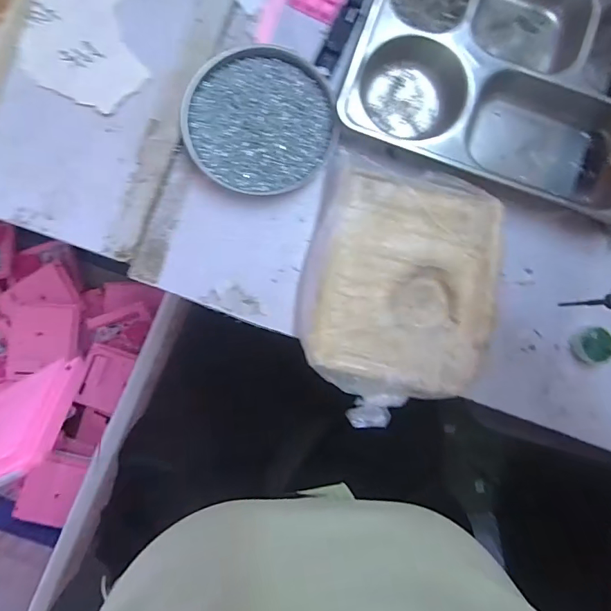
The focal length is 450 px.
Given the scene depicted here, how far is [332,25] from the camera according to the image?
1.325ft

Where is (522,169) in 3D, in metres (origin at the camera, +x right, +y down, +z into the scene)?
(0.212, -0.134, 0.430)

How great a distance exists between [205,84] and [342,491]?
16.12 inches

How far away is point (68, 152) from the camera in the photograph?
1.277ft

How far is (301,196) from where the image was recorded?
40.7 centimetres

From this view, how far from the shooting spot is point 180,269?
0.401m

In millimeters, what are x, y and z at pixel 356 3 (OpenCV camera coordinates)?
(50, -298, 408)

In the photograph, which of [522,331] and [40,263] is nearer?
[522,331]

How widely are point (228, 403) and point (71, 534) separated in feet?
1.236

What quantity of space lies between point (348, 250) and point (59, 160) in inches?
10.87

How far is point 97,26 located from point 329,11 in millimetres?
221

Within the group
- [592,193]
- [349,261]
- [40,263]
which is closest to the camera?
[349,261]

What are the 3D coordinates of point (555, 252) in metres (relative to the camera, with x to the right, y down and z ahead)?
(0.240, -0.054, 0.433)

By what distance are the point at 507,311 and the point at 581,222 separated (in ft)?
0.367

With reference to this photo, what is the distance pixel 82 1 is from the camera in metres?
0.384

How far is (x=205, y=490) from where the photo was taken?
0.450m

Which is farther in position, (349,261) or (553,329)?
(553,329)

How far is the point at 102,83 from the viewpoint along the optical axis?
38.6 centimetres

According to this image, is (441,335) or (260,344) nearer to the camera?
(441,335)

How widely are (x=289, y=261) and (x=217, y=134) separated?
134 millimetres

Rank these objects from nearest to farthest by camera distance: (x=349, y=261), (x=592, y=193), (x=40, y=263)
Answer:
(x=349, y=261) < (x=592, y=193) < (x=40, y=263)

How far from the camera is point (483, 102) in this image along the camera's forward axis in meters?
0.409

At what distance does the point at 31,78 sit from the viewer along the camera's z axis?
382 mm
